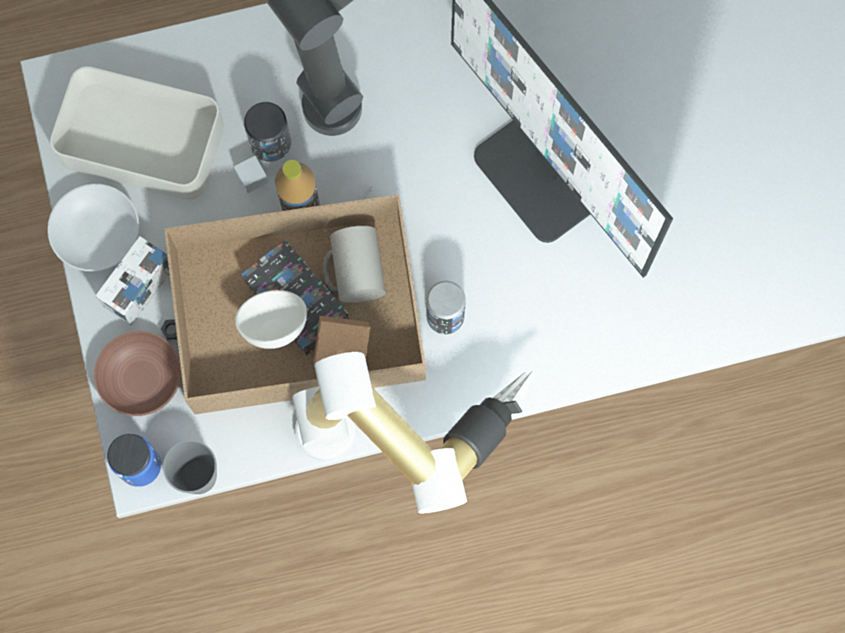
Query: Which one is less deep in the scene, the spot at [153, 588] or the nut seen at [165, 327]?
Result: The nut seen at [165, 327]
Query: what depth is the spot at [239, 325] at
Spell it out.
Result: Two hundred eighty-eight centimetres
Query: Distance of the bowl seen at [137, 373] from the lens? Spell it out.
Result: Two hundred ninety-six centimetres
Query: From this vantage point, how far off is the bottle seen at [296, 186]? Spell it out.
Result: Two hundred eighty-six centimetres
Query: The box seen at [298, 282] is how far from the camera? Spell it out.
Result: Two hundred ninety-four centimetres
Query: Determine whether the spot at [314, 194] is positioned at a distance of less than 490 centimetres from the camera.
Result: Yes
